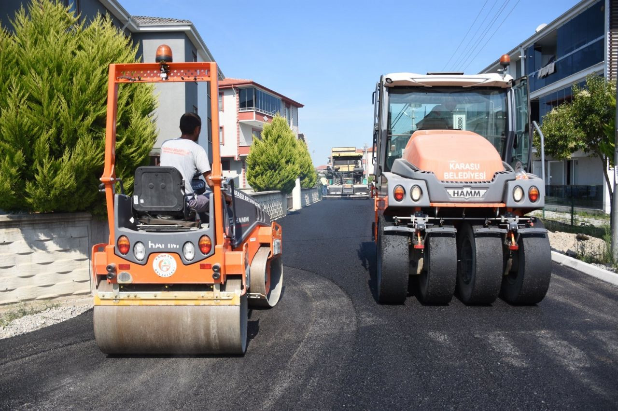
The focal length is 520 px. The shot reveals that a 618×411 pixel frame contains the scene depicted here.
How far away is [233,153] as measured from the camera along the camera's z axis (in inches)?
1704

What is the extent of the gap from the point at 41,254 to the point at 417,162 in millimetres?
5069

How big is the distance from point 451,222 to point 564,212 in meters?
11.1

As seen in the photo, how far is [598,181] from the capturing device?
2714 cm

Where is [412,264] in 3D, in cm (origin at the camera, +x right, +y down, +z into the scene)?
(131, 75, 659)

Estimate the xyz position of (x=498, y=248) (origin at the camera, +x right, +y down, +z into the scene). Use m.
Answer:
(2.21, 0.50, 6.04)

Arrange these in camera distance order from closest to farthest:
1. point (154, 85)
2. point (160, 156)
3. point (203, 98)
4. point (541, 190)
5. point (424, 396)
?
point (424, 396) < point (160, 156) < point (541, 190) < point (154, 85) < point (203, 98)

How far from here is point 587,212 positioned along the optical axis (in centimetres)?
1802

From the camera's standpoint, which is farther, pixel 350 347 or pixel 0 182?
pixel 0 182

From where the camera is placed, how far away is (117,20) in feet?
63.0

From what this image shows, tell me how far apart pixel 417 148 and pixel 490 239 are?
144 centimetres

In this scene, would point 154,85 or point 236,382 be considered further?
point 154,85

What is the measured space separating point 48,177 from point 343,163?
39451 mm

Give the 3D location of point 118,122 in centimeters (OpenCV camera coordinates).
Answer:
(-261, -114, 709)

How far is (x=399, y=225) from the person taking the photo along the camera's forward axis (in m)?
6.29

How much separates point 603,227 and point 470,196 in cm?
854

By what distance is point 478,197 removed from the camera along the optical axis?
5.98 m

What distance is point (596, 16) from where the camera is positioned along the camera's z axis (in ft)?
79.2

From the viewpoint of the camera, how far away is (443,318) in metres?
5.93

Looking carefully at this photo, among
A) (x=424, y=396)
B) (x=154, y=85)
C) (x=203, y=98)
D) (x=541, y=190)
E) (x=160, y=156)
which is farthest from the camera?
(x=203, y=98)

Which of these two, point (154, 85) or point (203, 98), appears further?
point (203, 98)

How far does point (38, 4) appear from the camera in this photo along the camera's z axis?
688cm

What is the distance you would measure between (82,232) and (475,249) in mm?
5253
